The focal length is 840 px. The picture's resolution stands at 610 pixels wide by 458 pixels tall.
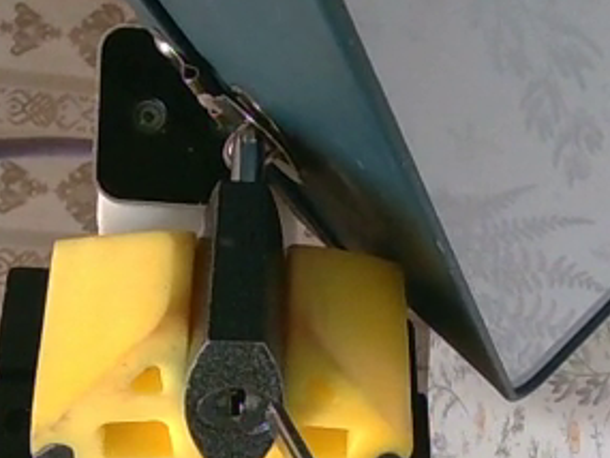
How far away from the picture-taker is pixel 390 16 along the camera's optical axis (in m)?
0.074

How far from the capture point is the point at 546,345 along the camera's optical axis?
172mm

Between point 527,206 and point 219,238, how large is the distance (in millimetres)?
44

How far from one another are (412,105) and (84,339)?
6.3 cm

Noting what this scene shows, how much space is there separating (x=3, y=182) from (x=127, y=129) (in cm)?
59.9

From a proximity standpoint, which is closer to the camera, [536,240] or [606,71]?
[606,71]

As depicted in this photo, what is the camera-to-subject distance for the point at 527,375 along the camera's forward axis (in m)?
0.177

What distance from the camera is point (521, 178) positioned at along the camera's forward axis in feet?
0.368

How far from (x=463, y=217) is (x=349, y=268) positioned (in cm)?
2.7

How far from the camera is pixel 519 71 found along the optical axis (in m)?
0.094

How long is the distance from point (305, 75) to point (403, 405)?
61mm

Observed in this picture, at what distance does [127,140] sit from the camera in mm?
201

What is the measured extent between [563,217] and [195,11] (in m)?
0.065

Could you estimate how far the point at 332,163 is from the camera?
0.116 m

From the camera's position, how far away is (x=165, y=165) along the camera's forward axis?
20.2cm

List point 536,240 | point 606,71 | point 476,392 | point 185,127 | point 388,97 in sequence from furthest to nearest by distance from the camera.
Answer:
point 476,392 > point 185,127 > point 536,240 > point 606,71 > point 388,97

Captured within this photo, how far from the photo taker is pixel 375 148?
0.092m

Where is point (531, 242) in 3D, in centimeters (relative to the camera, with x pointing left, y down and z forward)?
(-3.6, 0.2, 12.9)

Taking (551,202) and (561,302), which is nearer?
(551,202)

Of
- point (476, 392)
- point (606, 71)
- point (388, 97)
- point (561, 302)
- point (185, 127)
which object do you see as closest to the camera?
point (388, 97)

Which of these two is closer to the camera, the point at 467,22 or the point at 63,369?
the point at 467,22

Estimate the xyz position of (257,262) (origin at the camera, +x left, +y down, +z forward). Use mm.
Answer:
(6, 4, 108)

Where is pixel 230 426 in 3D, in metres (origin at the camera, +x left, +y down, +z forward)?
(0.010, 0.027, 0.114)
